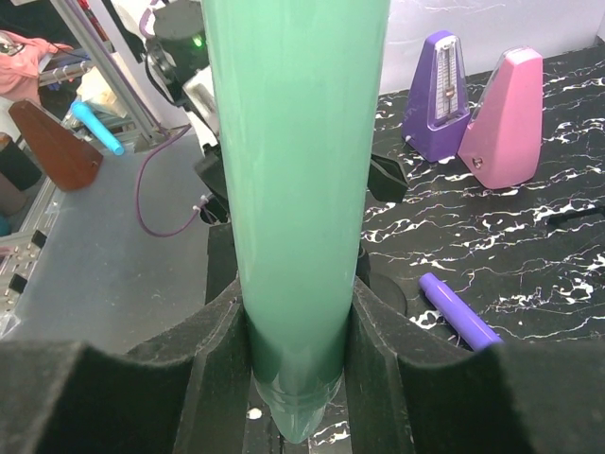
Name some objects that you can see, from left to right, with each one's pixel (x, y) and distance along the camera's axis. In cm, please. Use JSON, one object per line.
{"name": "pink cloth", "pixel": [19, 72], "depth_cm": 112.8}
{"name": "brown wooden metronome", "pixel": [71, 163], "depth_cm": 82.4}
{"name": "purple metronome", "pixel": [437, 115], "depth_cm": 63.0}
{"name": "purple cylinder", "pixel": [470, 326], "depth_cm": 45.6}
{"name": "pink metronome", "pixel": [500, 146], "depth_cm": 55.6}

